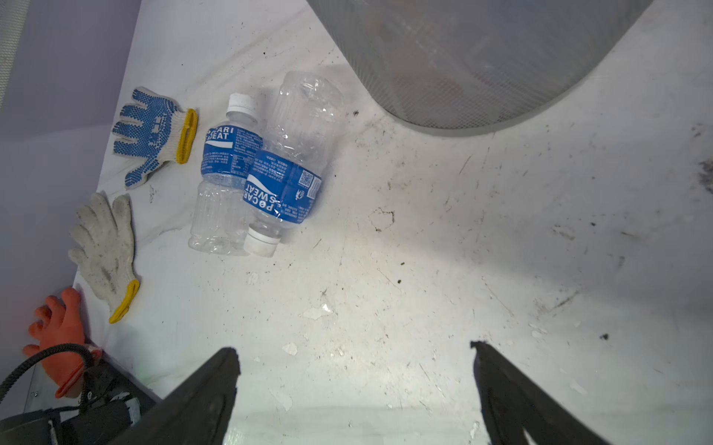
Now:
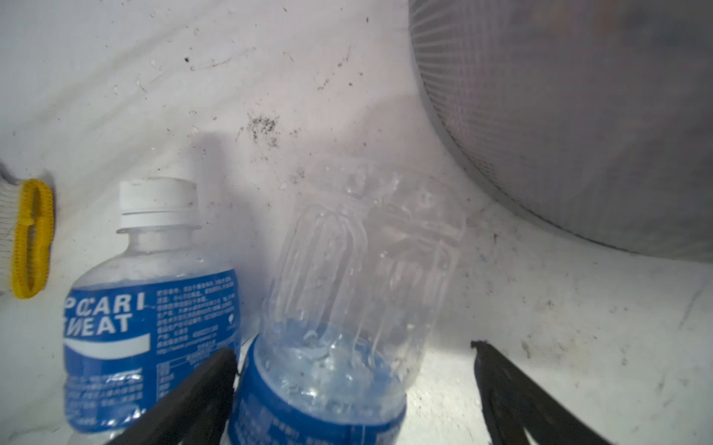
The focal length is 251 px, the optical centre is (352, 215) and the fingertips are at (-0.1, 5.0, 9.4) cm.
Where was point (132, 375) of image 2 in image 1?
[225, 154]
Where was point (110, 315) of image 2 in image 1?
[221, 132]
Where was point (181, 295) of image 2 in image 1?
[245, 134]
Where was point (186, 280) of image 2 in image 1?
[248, 130]
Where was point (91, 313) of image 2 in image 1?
[216, 131]
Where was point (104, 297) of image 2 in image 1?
[221, 127]
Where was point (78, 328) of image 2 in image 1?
[211, 137]
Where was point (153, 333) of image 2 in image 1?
[234, 142]
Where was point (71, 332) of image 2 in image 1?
[208, 138]
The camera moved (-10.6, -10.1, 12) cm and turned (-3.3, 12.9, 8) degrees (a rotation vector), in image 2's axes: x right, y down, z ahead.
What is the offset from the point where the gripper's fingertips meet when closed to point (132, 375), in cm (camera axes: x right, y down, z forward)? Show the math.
In image 1: (225, 154)
Lens distortion: small, but non-square pixels can throw off triangulation
Depth ≈ 8.8 cm
Right of the camera ≈ -7.8 cm
Down from the camera ≈ 5.3 cm
Offset = (right, down, depth) − fingertips = (-7.8, 5.3, 8.8) − (-0.1, 5.0, 9.4) = (-7.7, 0.3, -0.6) cm
Between the fingers? no
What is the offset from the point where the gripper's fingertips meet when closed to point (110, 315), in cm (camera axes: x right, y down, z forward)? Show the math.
In image 1: (221, 132)
Lens distortion: small, but non-square pixels can throw off triangulation
Depth ≈ 8.9 cm
Right of the camera ≈ -8.6 cm
Down from the camera ≈ 3.3 cm
Offset = (right, down, depth) − fingertips = (-8.6, 3.3, 8.9) − (-0.1, 5.0, 9.4) = (-8.5, -1.7, -0.5) cm
Between the fingers? no
